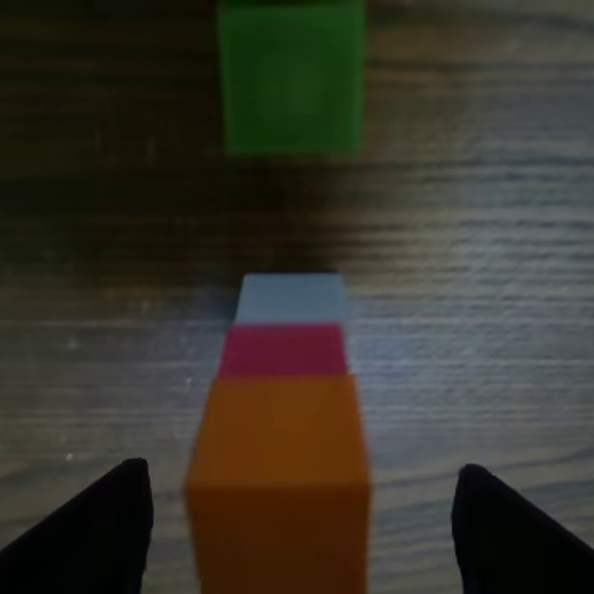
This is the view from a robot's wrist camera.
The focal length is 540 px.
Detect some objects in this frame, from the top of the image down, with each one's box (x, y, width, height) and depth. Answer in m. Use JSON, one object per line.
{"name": "green block", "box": [219, 0, 146, 155], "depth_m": 0.097}
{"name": "light blue block", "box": [234, 272, 112, 51], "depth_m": 0.130}
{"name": "pink block", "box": [219, 323, 129, 55], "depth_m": 0.108}
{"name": "orange block", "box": [186, 376, 184, 218], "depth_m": 0.074}

